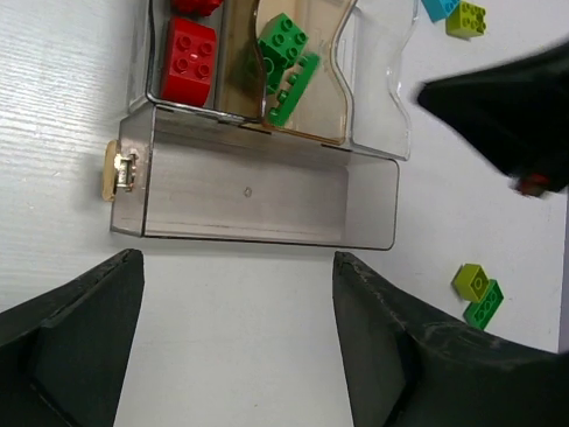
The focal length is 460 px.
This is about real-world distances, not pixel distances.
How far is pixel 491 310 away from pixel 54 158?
1.705 feet

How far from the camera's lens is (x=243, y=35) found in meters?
0.335

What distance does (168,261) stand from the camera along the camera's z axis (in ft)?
1.110

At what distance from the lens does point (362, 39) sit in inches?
17.93

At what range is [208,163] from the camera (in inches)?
14.01

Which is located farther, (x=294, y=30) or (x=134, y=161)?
(x=294, y=30)

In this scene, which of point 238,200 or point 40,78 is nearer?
point 40,78

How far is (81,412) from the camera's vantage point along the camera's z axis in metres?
0.095

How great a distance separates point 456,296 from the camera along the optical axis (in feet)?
1.827

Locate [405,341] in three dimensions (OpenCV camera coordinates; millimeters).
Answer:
(21, 22, 81)

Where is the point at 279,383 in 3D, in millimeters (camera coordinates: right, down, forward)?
(-5, 149, 402)

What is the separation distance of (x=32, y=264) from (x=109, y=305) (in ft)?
0.675

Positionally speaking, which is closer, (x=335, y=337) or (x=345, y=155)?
(x=345, y=155)

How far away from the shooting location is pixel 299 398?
416 millimetres

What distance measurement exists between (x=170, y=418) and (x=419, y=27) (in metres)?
0.461

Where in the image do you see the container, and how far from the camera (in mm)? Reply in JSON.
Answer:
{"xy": [261, 205], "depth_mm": 387}

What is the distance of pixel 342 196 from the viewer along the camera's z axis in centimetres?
44.4

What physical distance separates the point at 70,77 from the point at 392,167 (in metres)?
0.263
